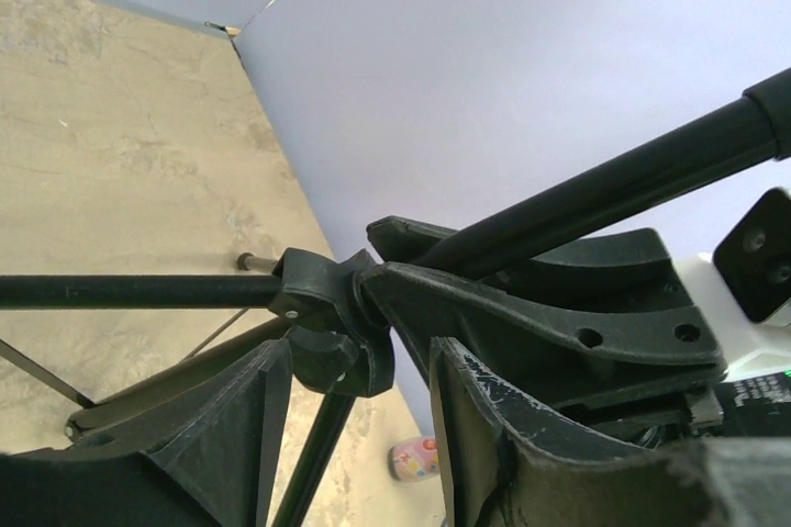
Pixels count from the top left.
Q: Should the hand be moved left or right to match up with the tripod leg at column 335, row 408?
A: left
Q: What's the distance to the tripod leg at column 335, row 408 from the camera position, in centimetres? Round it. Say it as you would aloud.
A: nineteen centimetres
